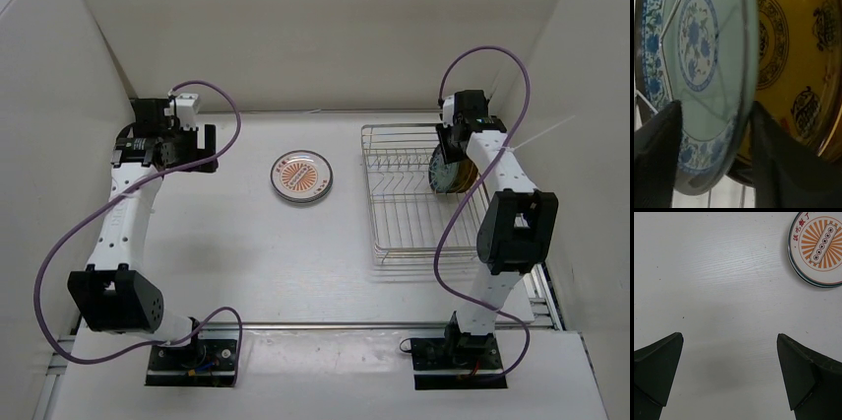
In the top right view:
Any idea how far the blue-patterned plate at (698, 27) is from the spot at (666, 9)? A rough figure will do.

Close to 0.05 m.

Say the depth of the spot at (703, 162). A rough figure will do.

I'd say 0.17 m.

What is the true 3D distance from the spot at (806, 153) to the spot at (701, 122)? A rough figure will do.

Estimated: 0.09 m.

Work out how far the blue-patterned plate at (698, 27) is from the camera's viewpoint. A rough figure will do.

Looks like 0.18 m.

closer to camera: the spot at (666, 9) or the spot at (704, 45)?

Pretty sure it's the spot at (704, 45).

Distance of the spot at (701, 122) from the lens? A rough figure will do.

0.18 m.

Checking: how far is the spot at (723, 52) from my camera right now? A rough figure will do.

The camera is 0.16 m from the spot at (723, 52).

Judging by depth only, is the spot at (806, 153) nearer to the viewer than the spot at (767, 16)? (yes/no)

yes

